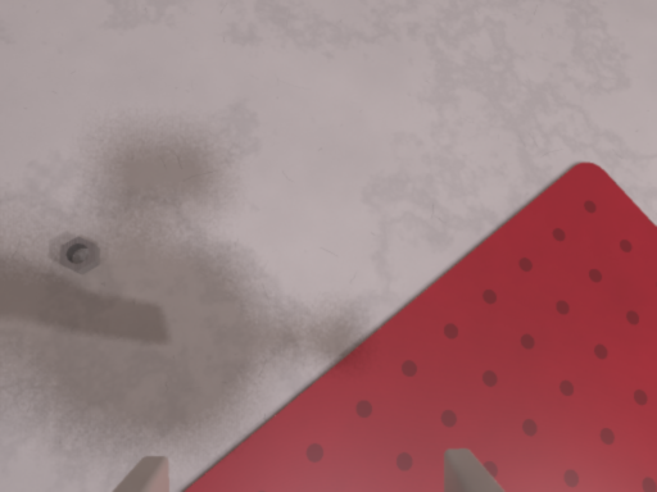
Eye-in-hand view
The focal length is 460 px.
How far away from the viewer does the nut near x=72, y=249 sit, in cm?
The nut near x=72, y=249 is at a depth of 19.1 cm.
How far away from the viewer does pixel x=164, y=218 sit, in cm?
Looking through the camera, pixel x=164, y=218 is about 20.5 cm away.
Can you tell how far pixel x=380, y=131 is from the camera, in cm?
Pixel x=380, y=131 appears at a camera distance of 23.6 cm.
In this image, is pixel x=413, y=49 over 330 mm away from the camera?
No
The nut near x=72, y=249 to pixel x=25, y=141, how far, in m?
The distance separating the nut near x=72, y=249 and pixel x=25, y=141 is roughly 0.057 m.
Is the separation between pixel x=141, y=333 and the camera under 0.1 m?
No
